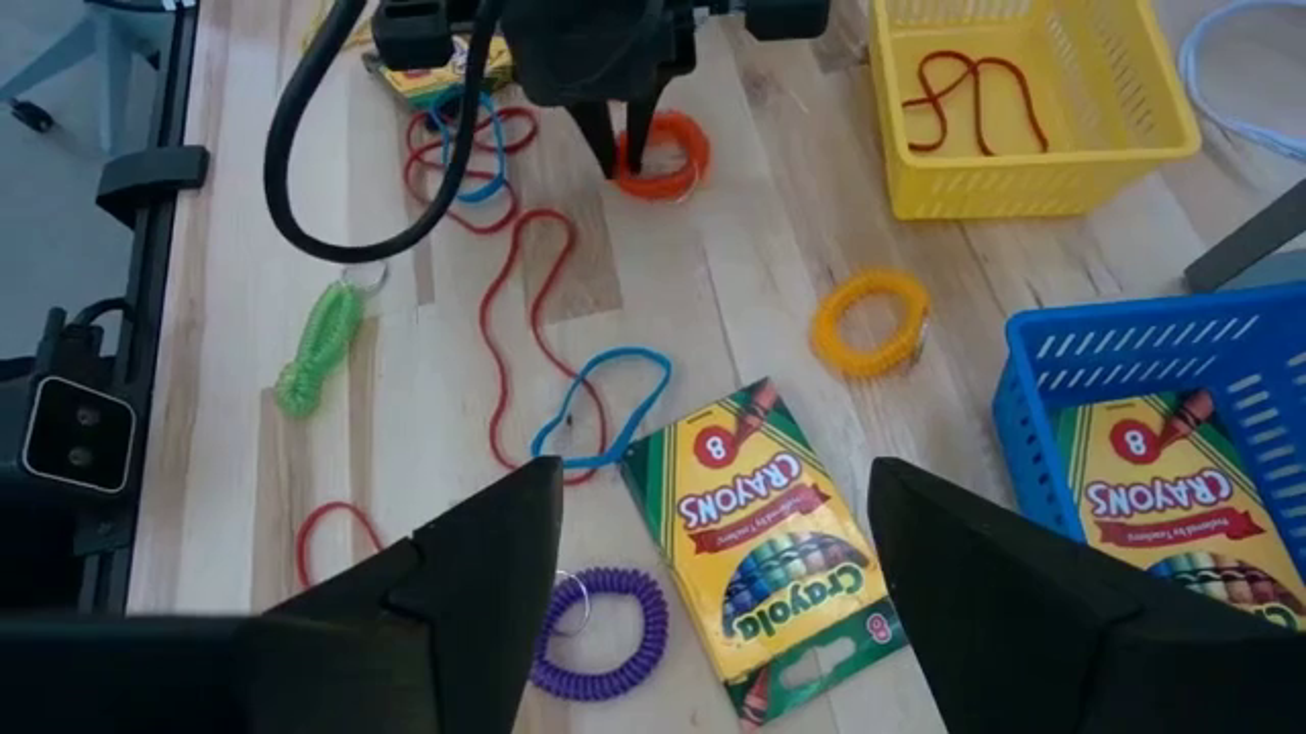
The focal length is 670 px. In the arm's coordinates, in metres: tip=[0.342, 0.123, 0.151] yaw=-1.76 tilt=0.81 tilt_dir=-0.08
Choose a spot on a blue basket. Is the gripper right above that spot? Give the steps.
Blue basket: at (1217, 343)
Spot straight below the gripper: (726, 594)
Gap right in the image ~ 0.185 m
Gap up in the image ~ 0.083 m
Image right, in the arm's axes = (cos(yaw), sin(yaw)) = (cos(-1.76), sin(-1.76)) = (-0.188, -0.982)
Image up, in the arm's axes = (-sin(yaw), cos(yaw)) = (0.982, -0.188)
Move = gap right * image right + gap up * image up = 0.185 * (-0.188, -0.982) + 0.083 * (0.982, -0.188) = (0.047, -0.197) m
Goal = tip + move = (0.342, 0.123) + (0.047, -0.197) = (0.389, -0.074) m
Distance to move = sqrt(0.047**2 + (-0.197)**2) = 0.203 m
Lined up (within 0.02 m)? 0.203 >= 0.02, so no
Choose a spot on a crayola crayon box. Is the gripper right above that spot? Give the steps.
Crayola crayon box: at (768, 553)
Spot straight below the gripper: (726, 594)
Gap right in the image ~ 0.017 m
Gap up in the image ~ 0.014 m
Image right, in the arm's axes = (cos(yaw), sin(yaw)) = (cos(-1.76), sin(-1.76)) = (-0.188, -0.982)
Image up, in the arm's axes = (-sin(yaw), cos(yaw)) = (0.982, -0.188)
Move = gap right * image right + gap up * image up = 0.017 * (-0.188, -0.982) + 0.014 * (0.982, -0.188) = (0.011, -0.019) m
Goal = tip + move = (0.342, 0.123) + (0.011, -0.019) = (0.353, 0.104) m
Distance to move = sqrt(0.011**2 + (-0.019)**2) = 0.022 m
Lined up (within 0.02 m)? 0.022 >= 0.02, so no
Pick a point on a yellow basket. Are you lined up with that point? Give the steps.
Yellow basket: at (1086, 47)
Spot straight below the gripper: (726, 594)
Gap right in the image ~ 0.184 m
Gap up in the image ~ 0.249 m
Image right, in the arm's axes = (cos(yaw), sin(yaw)) = (cos(-1.76), sin(-1.76)) = (-0.188, -0.982)
Image up, in the arm's axes = (-sin(yaw), cos(yaw)) = (0.982, -0.188)
Move = gap right * image right + gap up * image up = 0.184 * (-0.188, -0.982) + 0.249 * (0.982, -0.188) = (0.210, -0.227) m
Goal = tip + move = (0.342, 0.123) + (0.210, -0.227) = (0.552, -0.104) m
Distance to move = sqrt(0.210**2 + (-0.227)**2) = 0.309 m
Lined up (within 0.02 m)? 0.309 >= 0.02, so no
